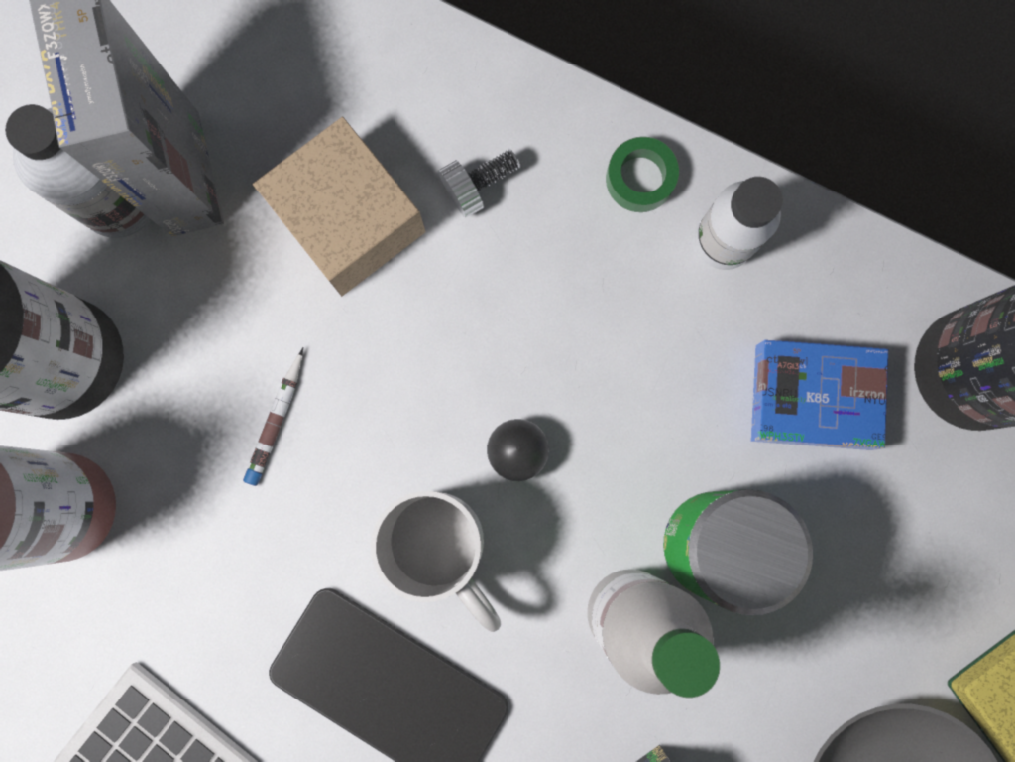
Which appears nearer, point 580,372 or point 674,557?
point 674,557

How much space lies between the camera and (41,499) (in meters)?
0.613

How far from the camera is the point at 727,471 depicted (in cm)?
73.3

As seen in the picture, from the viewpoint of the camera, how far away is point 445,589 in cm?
66.4

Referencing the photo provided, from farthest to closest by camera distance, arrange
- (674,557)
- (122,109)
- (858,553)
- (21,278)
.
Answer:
(858,553)
(674,557)
(21,278)
(122,109)

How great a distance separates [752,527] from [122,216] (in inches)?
18.35

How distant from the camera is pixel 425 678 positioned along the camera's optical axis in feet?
2.324

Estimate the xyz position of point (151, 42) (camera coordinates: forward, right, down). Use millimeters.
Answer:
(768, -262, -249)

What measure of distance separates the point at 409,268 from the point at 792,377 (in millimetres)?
278

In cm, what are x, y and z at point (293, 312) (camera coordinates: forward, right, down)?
(74.5, -15.3, -4.9)

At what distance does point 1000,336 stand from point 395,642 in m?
0.430

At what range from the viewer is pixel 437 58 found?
0.767m

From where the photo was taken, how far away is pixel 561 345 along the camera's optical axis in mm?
743

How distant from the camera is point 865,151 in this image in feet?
4.828

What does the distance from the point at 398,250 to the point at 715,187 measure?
233 millimetres

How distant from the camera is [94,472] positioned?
2.337 feet

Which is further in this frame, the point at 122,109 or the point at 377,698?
the point at 377,698

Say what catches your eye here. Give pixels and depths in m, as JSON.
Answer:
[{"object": "ball", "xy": [517, 449], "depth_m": 0.691}, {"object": "bolt", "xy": [475, 180], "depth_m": 0.730}]
